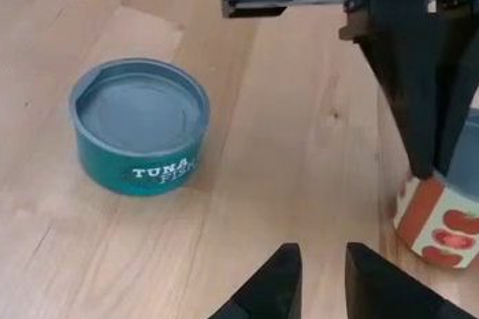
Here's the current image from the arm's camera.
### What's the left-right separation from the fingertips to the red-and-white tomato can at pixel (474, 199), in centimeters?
About 7.7 centimeters right, I think.

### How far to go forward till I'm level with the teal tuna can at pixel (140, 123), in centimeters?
11.3 centimeters from the fingertips.

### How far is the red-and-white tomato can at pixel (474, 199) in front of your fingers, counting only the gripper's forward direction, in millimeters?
Approx. 87 millimeters.

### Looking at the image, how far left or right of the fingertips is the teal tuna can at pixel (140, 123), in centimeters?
Just about 7.7 centimeters left.

